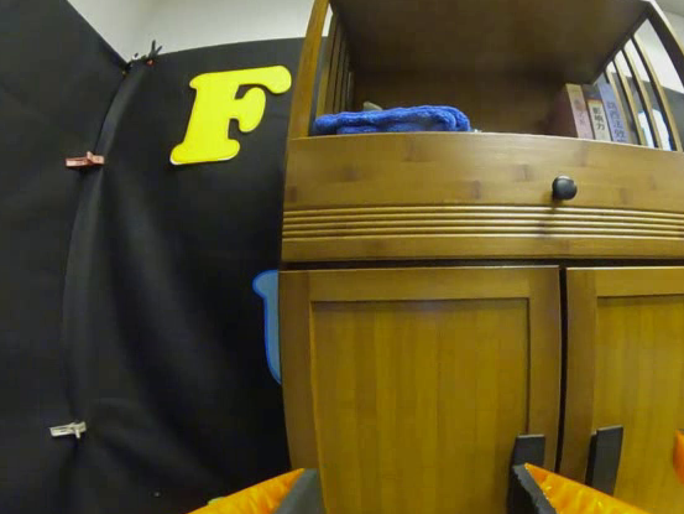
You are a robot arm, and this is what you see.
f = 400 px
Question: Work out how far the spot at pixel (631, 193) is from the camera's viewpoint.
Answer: Approximately 33.7 centimetres.

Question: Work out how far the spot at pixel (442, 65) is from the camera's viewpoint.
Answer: Approximately 78.4 centimetres.

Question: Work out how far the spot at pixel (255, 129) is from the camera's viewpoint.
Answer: Approximately 88.7 centimetres.

